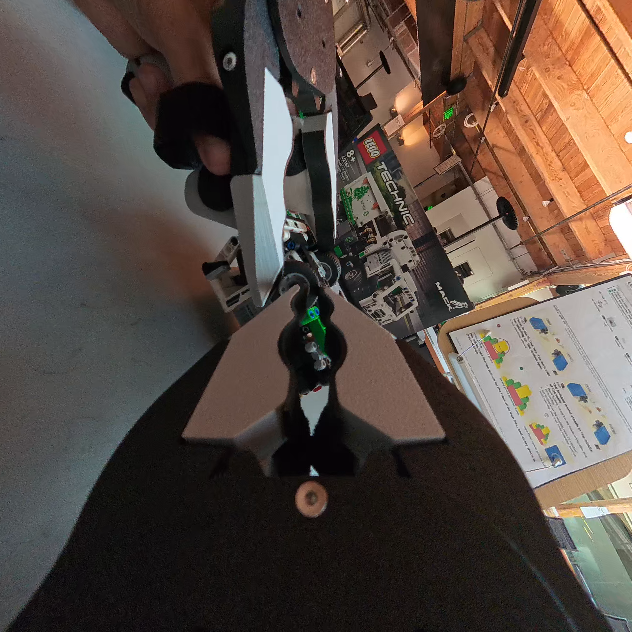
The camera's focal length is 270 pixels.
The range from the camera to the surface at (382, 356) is 3.5 inches.
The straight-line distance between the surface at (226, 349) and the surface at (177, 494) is 1.8 inches.
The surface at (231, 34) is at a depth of 3.7 inches.
